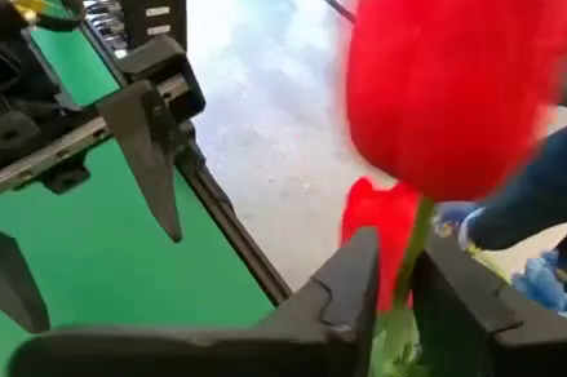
- distance, fingertips to the red tulip seen at (470, 56) (cm): 6.0
